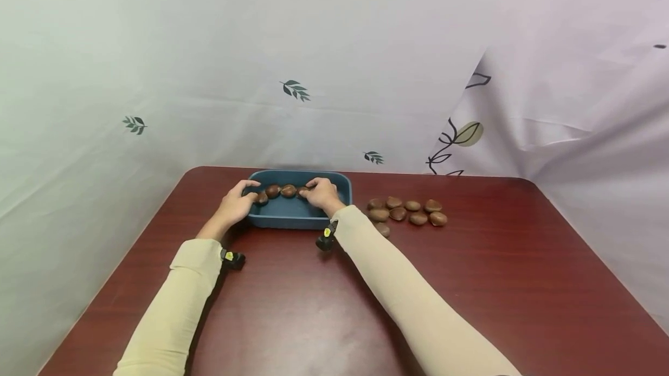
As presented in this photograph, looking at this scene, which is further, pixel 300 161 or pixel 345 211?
pixel 300 161

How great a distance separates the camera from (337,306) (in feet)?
1.456

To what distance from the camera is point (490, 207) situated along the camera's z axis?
0.640 m

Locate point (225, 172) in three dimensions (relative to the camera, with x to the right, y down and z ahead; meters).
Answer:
(-0.304, -0.046, 0.702)

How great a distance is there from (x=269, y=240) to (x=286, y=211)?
0.091 m

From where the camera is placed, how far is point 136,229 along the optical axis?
506 millimetres

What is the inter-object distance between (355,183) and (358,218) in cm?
28.5

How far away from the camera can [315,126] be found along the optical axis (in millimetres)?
604

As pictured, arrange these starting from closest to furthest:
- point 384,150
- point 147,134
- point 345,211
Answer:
point 345,211 → point 147,134 → point 384,150

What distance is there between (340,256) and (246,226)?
219 millimetres

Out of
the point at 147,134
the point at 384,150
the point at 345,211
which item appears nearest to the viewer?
the point at 345,211

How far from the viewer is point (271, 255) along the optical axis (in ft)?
1.695

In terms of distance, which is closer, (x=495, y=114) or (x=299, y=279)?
(x=299, y=279)

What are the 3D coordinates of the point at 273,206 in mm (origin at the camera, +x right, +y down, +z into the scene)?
(-149, 49, 611)

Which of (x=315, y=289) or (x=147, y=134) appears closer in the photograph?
(x=315, y=289)

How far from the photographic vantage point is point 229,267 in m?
0.481

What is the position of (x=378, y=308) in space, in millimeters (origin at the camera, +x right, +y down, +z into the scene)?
(79, 241, 447)

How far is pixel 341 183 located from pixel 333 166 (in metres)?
0.098

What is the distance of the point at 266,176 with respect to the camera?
614 mm

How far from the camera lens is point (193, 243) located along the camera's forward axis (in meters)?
0.434

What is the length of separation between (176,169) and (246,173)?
165mm

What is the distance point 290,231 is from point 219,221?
0.150 m

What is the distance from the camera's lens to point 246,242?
53.4cm
